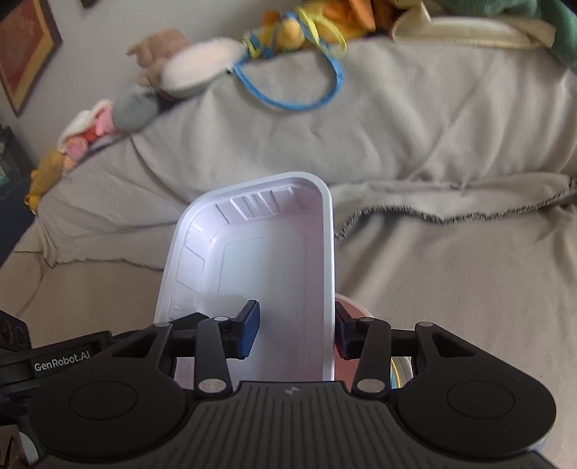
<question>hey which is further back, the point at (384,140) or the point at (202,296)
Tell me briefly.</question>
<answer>The point at (384,140) is more distant.</answer>
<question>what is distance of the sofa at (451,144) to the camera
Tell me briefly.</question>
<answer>The camera is 36 cm from the sofa at (451,144).</answer>
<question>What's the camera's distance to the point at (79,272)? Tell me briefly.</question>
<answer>Roughly 67 cm from the viewpoint.</answer>
